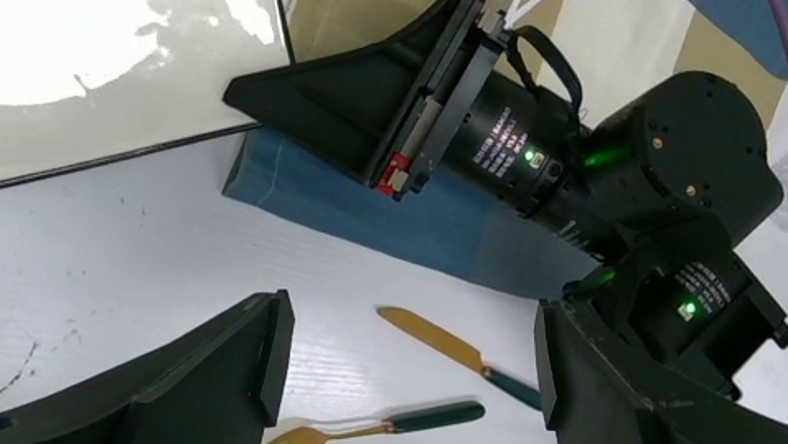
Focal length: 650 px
Along the approach direction, how far is the knife past the fingertips? Round it.
=> 16 cm
What lateral offset do the fingertips have to make up to be aligned with the gold fork? Round it.
=> left 8 cm
How far forward must the end effector still travel before its fingertips come level with the gold fork? Round it.
=> 8 cm
